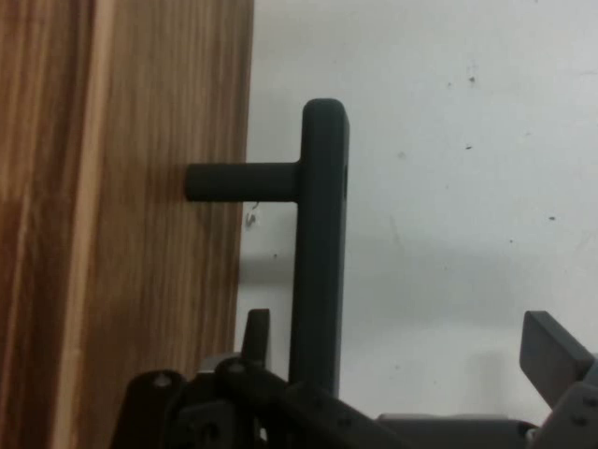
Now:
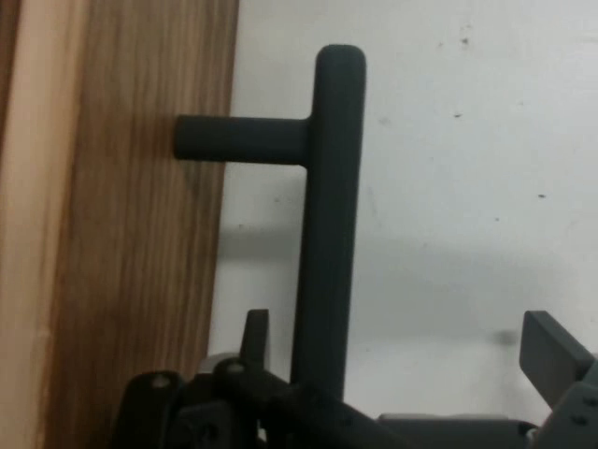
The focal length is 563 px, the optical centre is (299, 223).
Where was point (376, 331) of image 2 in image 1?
[401, 348]
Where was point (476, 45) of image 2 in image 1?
[482, 83]
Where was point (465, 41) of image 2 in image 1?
[472, 80]
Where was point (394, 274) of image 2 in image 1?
[416, 294]
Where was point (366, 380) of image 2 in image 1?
[394, 393]
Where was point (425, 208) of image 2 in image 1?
[442, 232]
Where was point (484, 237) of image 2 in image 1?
[498, 257]
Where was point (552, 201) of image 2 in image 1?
[560, 222]
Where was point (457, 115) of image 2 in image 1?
[467, 147]
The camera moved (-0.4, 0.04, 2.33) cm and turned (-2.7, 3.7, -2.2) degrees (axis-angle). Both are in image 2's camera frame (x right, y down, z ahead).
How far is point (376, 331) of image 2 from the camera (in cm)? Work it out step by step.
Match in image 1: (401, 348)
Lens distortion: small
Corrected for the turn = (401, 348) rotated by (2.7, -3.7, 2.2) degrees = (359, 322)
Parallax in x = 359 − 376 = -17 px
Pixels from centre = 359 − 299 = 60 px
Depth = (focal length × move right − pixels from centre × move ahead) ÷ parallax = (563 × (-0.4) − 60 × 2.33) ÷ (-17) = (-225.2 − 139.8) ÷ (-17) = -365 ÷ (-17) = 21.5 cm
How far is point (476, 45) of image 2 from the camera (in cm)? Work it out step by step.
Match in image 1: (482, 83)
Lens distortion: small
Corrected for the turn = (482, 83) rotated by (2.7, -3.7, 2.2) degrees = (450, 64)
Parallax in x = 450 − 476 = -26 px
Pixels from centre = 450 − 299 = 151 px
Depth = (focal length × move right − pixels from centre × move ahead) ÷ parallax = (563 × (-0.4) − 151 × 2.33) ÷ (-26) = (-225.2 − 351.83) ÷ (-26) = -577.03 ÷ (-26) = 22.2 cm
